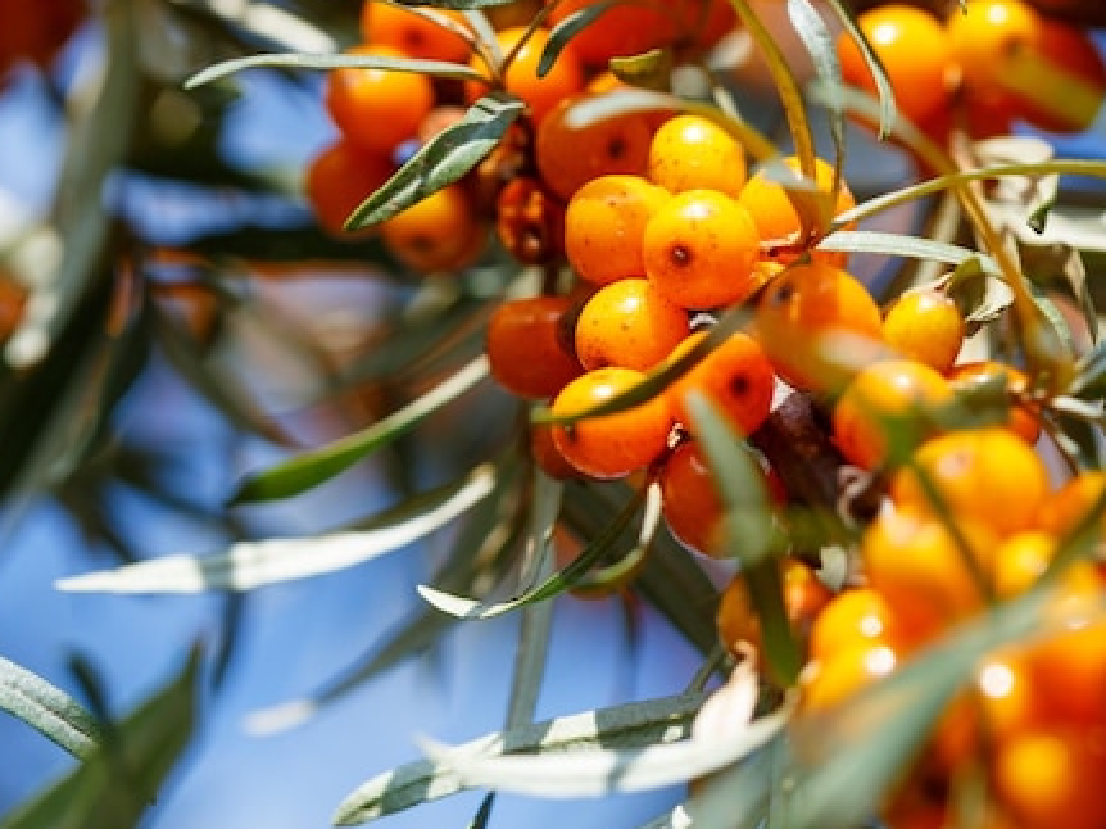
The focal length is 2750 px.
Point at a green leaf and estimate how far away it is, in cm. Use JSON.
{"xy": [296, 547], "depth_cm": 18.5}
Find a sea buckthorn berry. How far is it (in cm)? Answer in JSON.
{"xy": [976, 478], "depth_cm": 14.2}
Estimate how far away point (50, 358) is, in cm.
22.8
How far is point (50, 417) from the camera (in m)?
0.224
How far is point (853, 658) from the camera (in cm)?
14.2
